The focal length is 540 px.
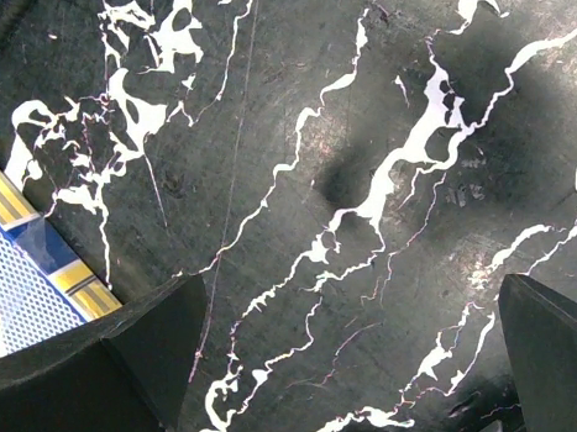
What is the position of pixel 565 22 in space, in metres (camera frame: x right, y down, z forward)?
(0.089, -0.062, 0.162)

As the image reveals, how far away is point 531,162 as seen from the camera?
17.9 cm

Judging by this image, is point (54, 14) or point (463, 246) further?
point (54, 14)

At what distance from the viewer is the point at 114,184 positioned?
0.787 ft

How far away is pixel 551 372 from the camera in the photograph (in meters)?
0.103

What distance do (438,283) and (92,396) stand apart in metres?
0.144

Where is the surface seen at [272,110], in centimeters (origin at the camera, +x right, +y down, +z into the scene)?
(-0.5, -4.0, 20.5)

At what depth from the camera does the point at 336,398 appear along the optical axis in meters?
0.237

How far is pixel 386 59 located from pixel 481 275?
88 millimetres

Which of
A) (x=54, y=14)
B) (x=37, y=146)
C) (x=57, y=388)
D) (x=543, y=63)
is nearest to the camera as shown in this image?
(x=57, y=388)

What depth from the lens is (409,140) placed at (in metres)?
0.191

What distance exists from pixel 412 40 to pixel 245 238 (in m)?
0.103

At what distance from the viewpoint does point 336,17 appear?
186mm

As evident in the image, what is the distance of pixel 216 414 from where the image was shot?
26.2 centimetres

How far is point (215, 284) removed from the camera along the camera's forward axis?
0.784 ft

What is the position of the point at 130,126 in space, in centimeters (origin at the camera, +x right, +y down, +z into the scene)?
(-6.3, -3.7, 22.8)

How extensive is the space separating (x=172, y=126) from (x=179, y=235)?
0.153 ft

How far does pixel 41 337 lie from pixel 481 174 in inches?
8.01

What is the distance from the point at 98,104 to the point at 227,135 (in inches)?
2.27

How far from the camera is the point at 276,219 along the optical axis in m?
0.219

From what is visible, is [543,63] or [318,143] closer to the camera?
[543,63]

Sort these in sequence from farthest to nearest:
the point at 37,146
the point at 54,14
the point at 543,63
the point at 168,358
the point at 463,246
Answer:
the point at 37,146, the point at 54,14, the point at 463,246, the point at 543,63, the point at 168,358

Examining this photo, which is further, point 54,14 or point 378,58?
point 54,14
